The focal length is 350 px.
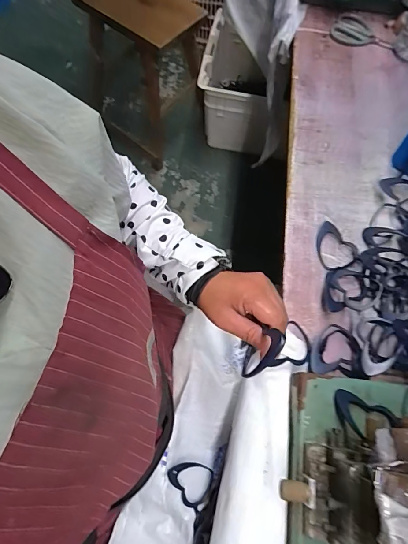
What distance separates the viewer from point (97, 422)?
0.26m

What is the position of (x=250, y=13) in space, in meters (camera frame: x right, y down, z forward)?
(0.143, -0.803, 1.076)

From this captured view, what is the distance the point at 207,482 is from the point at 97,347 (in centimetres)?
38.7

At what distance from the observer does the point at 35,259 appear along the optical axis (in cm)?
21.8

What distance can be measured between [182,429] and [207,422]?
4.0 centimetres

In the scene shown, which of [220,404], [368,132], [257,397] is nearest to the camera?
[257,397]

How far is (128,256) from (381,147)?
50.6 centimetres

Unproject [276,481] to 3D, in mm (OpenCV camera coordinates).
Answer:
(84, 244, 403)

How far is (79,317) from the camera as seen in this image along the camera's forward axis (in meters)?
0.24

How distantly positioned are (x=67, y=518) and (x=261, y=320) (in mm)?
212

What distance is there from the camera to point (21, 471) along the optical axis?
0.21 m

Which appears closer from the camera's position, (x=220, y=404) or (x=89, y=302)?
(x=89, y=302)

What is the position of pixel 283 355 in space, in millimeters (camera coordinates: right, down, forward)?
(102, 106, 442)

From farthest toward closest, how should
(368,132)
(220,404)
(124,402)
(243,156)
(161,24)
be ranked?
(243,156) > (161,24) > (368,132) > (220,404) > (124,402)

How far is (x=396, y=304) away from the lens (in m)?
0.48

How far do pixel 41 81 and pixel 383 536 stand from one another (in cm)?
40.4

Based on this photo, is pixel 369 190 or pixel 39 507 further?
pixel 369 190

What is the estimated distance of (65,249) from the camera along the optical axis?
0.25 metres

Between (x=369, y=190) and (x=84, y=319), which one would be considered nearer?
(x=84, y=319)

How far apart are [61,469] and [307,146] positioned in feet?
1.86

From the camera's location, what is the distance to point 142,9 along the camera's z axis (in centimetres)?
103.8

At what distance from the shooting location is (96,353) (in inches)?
9.89

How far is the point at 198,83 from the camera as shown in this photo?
3.838ft
